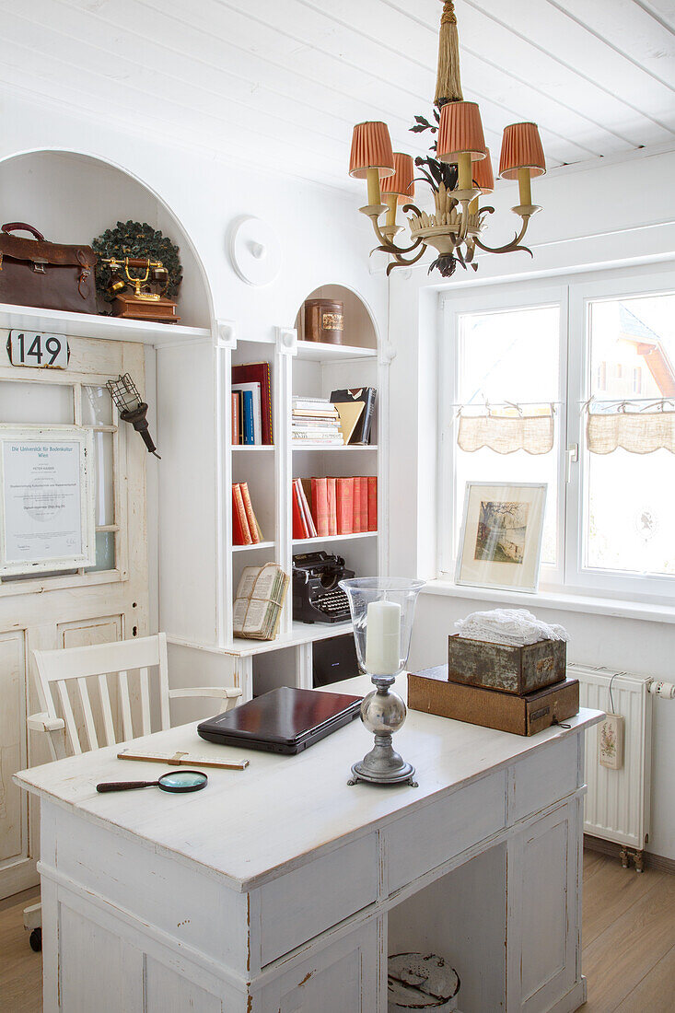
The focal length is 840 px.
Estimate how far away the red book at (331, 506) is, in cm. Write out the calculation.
Edges: (331, 477), (332, 536)
Real size ≈ 26.0 cm
Size in pixels = √((332 − 331)² + (536 − 477)²) = 59 px
Distance from the camera = focal length × real size / size in pixels = 840 × 26.0 / 59 = 370.2 cm
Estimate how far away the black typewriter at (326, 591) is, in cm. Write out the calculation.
Edges: (323, 551), (323, 622)
Real size ≈ 31.2 cm
Size in pixels = 622 − 551 = 71 px
Distance from the camera = focal length × real size / size in pixels = 840 × 31.2 / 71 = 369.1 cm
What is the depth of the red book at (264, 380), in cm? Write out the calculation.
Edges: (260, 362), (264, 444)
Real size ≈ 33.5 cm
Size in pixels = √((264 − 260)² + (444 − 362)²) = 82 px
Distance from the camera = focal length × real size / size in pixels = 840 × 33.5 / 82 = 343.2 cm
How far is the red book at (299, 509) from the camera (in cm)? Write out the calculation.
Edges: (298, 479), (300, 539)
Real size ≈ 25.8 cm
Size in pixels = √((300 − 298)² + (539 − 479)²) = 60 px
Distance from the camera = focal length × real size / size in pixels = 840 × 25.8 / 60 = 361.2 cm
